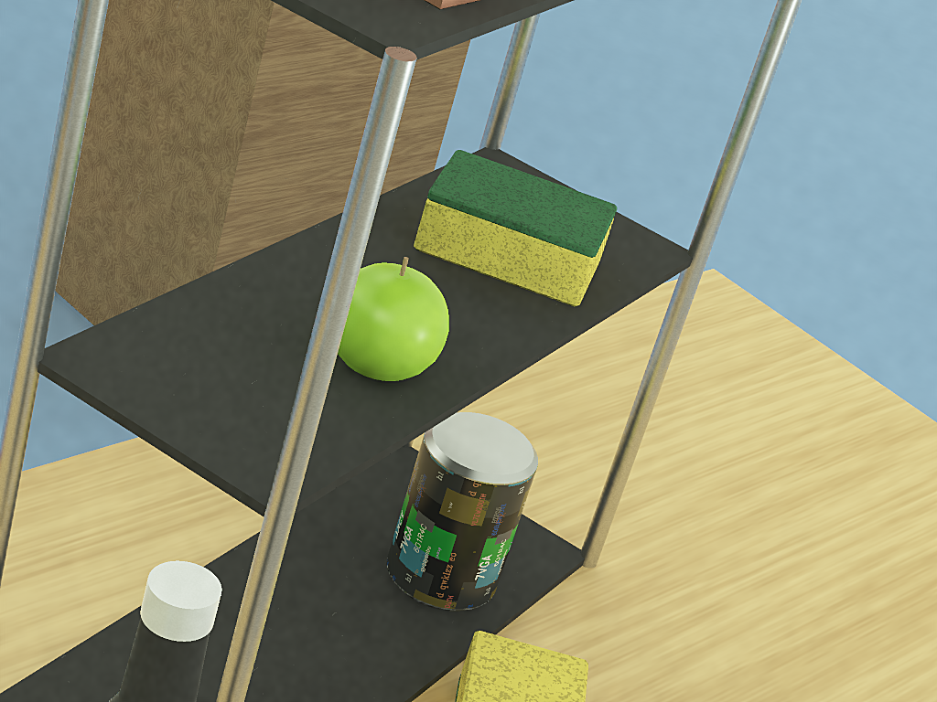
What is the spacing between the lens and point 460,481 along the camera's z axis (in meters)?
1.33

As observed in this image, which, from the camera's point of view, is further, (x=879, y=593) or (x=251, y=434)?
(x=879, y=593)

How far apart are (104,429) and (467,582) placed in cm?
121.8

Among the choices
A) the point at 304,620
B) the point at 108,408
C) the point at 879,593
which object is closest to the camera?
the point at 108,408

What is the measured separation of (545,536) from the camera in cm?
148.0

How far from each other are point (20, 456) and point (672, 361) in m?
0.76

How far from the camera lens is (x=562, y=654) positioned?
1318 mm

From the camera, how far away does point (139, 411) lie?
1054 mm

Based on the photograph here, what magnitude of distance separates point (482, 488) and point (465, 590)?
8.1cm

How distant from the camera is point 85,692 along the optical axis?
1233 mm

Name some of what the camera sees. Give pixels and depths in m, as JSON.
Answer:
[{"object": "can", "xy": [461, 511], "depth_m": 1.337}]

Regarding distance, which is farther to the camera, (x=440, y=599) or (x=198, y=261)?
(x=198, y=261)

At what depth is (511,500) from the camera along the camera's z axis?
4.401ft

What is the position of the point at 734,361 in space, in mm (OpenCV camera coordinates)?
(218, 9, 1768)

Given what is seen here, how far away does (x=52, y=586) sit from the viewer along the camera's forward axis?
4.309ft

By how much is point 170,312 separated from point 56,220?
0.418 ft

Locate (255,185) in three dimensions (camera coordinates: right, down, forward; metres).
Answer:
(-0.242, -0.189, 2.459)

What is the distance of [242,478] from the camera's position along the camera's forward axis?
103.0cm
